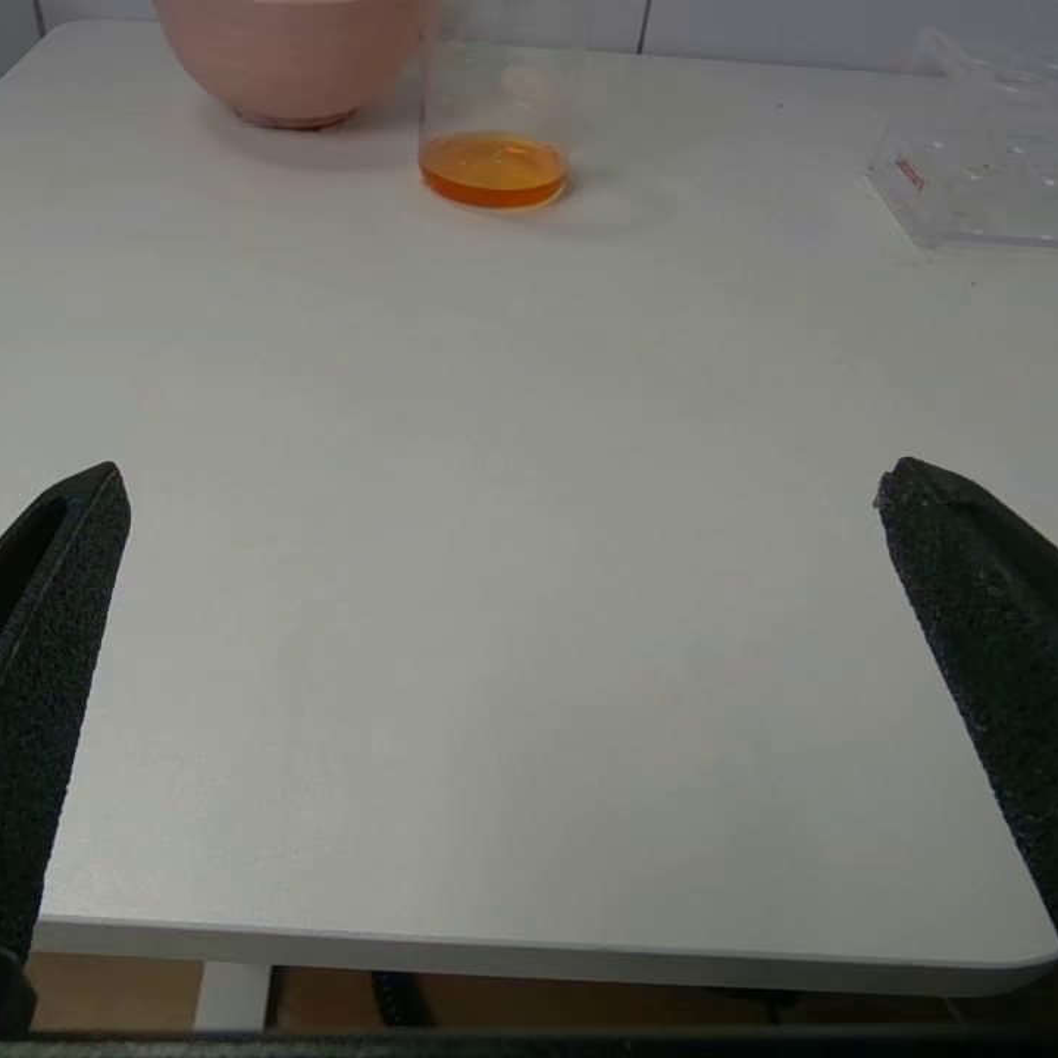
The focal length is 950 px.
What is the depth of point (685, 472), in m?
0.322
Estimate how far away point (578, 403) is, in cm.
34.7
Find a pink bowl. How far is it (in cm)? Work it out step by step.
Location: (296, 60)
Edges: (182, 64), (403, 64)
Size in pixels = 403 - 182 = 221 px
Actual size ~ 11.1 cm
Distance from the camera = focal length * actual size / size in pixels = 950 * 11.1 / 221 = 47.7 cm
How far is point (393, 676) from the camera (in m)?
0.255
